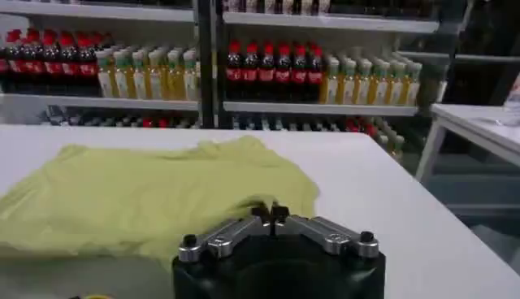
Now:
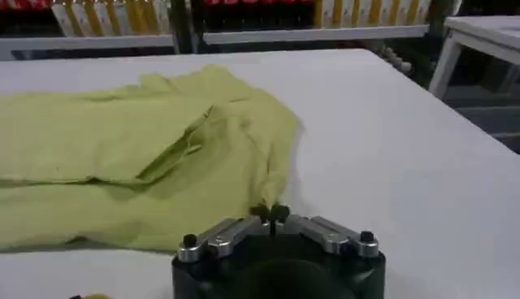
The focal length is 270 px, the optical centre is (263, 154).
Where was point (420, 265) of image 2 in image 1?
out of view
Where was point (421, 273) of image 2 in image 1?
out of view
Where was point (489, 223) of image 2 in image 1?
out of view
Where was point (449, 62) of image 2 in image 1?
[437, 140]
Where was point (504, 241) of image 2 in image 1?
out of view
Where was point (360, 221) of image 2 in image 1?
out of view
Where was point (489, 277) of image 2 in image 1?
out of view
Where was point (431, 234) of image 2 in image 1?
out of view
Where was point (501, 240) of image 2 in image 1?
out of view
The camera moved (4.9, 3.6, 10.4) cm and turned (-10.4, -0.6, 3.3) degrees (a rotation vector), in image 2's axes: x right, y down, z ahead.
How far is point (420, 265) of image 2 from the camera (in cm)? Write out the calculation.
In image 1: out of view, so can't triangulate
Depth ≈ 19.0 cm
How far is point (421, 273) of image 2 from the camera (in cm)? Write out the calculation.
In image 1: out of view, so can't triangulate
Depth ≈ 18.5 cm
